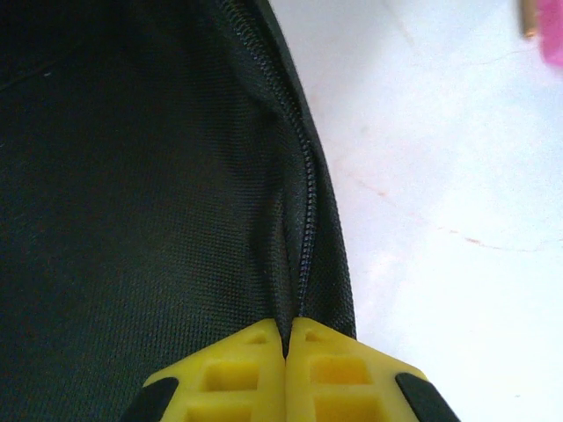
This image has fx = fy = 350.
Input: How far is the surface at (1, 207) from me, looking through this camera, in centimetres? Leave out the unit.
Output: 15.6
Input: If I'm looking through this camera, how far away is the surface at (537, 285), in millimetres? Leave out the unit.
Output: 245
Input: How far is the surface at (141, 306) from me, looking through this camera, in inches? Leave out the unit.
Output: 6.1
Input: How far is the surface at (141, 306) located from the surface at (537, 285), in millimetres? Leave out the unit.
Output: 263
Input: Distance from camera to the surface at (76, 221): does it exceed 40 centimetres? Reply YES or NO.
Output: NO
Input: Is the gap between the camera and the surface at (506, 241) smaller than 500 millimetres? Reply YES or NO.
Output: YES
